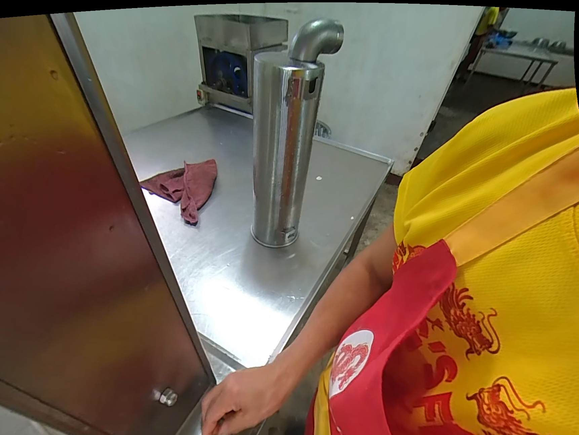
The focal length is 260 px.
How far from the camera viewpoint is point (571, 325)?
127 mm

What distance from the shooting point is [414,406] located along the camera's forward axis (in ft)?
0.634

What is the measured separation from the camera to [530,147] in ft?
0.614

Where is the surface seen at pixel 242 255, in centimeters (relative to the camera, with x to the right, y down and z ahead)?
(-13.0, 10.6, 72.3)

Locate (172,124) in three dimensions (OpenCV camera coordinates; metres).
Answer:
(-0.582, -0.465, 1.291)

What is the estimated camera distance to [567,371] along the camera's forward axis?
12.3 centimetres

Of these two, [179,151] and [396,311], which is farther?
[179,151]

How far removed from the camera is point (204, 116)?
1389 mm

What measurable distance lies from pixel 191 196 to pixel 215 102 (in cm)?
89.0

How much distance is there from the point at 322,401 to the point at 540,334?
368 millimetres

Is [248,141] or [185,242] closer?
[185,242]

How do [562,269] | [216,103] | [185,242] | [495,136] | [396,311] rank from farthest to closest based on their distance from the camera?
[216,103]
[185,242]
[396,311]
[495,136]
[562,269]

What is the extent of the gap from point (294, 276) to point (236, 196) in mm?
368

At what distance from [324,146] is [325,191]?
300 mm

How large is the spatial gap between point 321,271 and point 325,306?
27.5 cm

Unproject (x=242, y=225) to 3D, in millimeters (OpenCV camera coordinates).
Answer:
(-147, 25, 813)

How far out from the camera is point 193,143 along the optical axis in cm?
129.2

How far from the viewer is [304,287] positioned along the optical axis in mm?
660

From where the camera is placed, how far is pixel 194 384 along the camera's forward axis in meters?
0.442

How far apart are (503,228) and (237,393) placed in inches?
15.34

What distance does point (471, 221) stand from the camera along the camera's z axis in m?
0.184

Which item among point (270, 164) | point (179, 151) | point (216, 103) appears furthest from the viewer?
point (216, 103)

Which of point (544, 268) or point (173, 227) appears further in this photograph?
point (173, 227)
